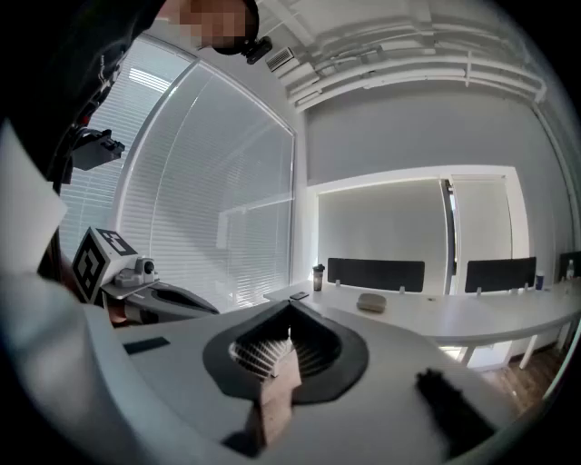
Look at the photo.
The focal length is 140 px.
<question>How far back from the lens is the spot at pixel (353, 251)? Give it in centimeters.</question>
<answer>About 130.8 centimeters.</answer>
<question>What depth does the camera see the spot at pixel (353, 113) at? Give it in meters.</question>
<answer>About 1.311 meters.</answer>
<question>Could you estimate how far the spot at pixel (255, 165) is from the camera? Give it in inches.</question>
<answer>About 39.4 inches.</answer>
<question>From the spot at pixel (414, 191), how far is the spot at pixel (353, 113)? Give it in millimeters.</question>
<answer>About 1209 millimeters.</answer>
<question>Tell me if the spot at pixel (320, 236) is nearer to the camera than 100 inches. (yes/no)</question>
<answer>Yes.</answer>
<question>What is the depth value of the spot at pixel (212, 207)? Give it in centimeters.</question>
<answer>About 74.3 centimeters.</answer>
